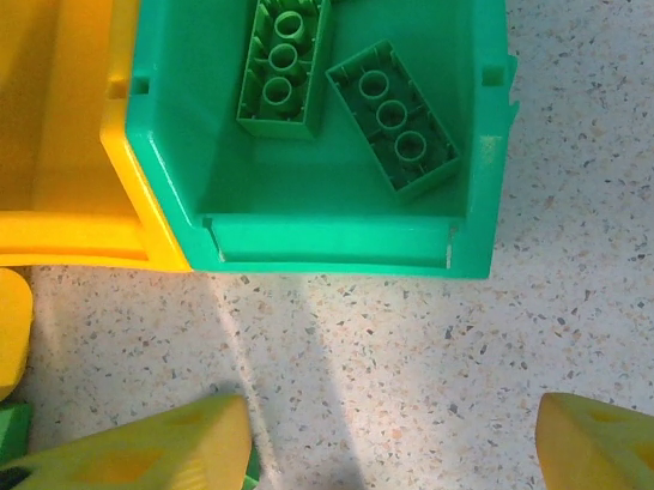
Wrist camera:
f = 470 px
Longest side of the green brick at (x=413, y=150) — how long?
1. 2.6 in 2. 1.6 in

1

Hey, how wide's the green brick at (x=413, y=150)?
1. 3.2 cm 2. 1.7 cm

1

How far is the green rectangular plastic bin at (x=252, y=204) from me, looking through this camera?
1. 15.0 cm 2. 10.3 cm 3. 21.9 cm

3

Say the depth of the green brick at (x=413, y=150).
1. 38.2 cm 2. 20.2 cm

2

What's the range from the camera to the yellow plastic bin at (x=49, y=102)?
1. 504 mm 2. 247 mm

2

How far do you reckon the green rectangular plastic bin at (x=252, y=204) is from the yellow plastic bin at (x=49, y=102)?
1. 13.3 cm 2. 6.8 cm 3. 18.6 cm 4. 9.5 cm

1

